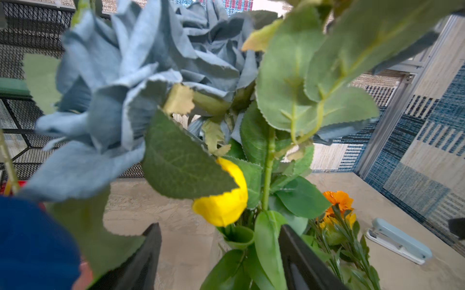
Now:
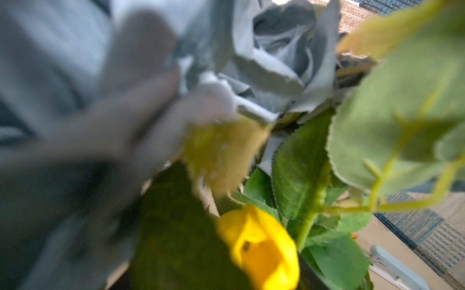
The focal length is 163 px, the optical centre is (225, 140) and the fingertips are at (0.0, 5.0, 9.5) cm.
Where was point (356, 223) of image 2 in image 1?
[304, 165]
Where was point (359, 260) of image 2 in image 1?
[320, 202]
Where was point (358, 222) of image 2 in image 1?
[305, 164]
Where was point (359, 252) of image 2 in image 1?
[321, 197]
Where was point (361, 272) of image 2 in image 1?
[321, 209]
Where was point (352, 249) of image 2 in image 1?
[315, 194]
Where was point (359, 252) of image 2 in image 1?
[321, 196]
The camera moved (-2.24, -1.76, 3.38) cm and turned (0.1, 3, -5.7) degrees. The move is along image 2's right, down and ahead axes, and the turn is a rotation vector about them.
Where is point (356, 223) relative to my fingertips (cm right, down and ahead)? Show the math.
Same point in image 1: (304, 165)
Lens distortion: small
Without the rotation = (304, 165) rotated by (-0.1, -3, 5.7) degrees = (291, 172)
Parallax in x = 291 - 356 = -65 px
Pixels from centre = 291 - 225 = 66 px
Depth = (focal length * move right - pixels from centre * move ahead) / parallax = (163 * (-2.24) - 66 * 3.38) / (-65) = (-365.12 - 223.08) / (-65) = -588.2 / (-65) = 9.0 cm
Right of the camera ~ 7.4 cm
Down from the camera ~ 4.3 cm
From the fingertips = (right, down, depth) - fingertips = (7.4, 4.3, 9.0) - (0.0, 5.0, 9.5) = (7.4, -0.7, -0.5) cm
Between the fingers? no
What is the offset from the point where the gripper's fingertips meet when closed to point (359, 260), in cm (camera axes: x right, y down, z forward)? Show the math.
Same point in image 1: (320, 202)
Lens distortion: small
Without the rotation = (320, 202) rotated by (-0.1, -3, 5.7) degrees = (303, 209)
Parallax in x = 303 - 359 = -56 px
Pixels from centre = 303 - 225 = 78 px
Depth = (focal length * move right - pixels from centre * move ahead) / parallax = (163 * (-2.24) - 78 * 3.38) / (-56) = (-365.12 - 263.64) / (-56) = -628.76 / (-56) = 11.2 cm
Right of the camera ~ 9.3 cm
Down from the camera ~ 7.8 cm
From the fingertips = (right, down, depth) - fingertips = (9.3, 7.8, 11.2) - (0.0, 5.0, 9.5) = (9.3, 2.8, 1.7) cm
Between the fingers? no
